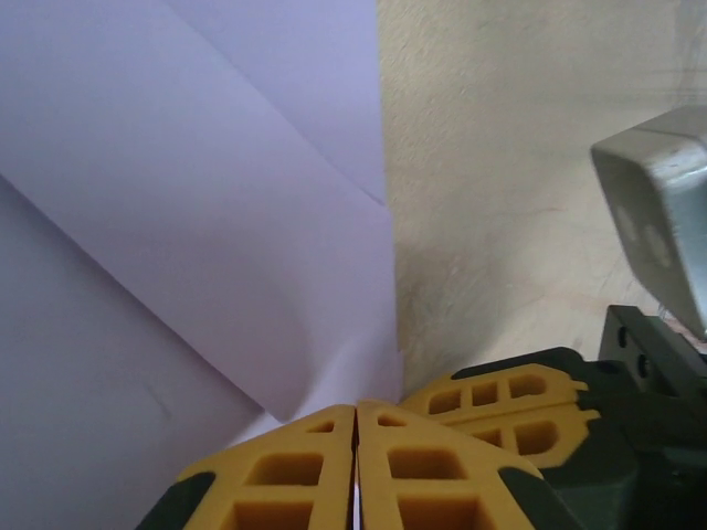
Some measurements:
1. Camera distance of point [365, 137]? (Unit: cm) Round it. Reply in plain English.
The depth of point [365, 137] is 10 cm.
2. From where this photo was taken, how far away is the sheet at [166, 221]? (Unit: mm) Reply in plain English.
The sheet at [166, 221] appears at a camera distance of 72 mm.
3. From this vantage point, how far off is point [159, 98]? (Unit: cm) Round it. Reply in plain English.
Looking through the camera, point [159, 98] is about 7 cm away.
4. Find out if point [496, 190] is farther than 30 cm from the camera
No
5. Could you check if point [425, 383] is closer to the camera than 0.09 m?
No
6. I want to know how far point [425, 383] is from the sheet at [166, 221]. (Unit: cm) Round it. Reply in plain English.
The actual distance between point [425, 383] and the sheet at [166, 221] is close to 11 cm.
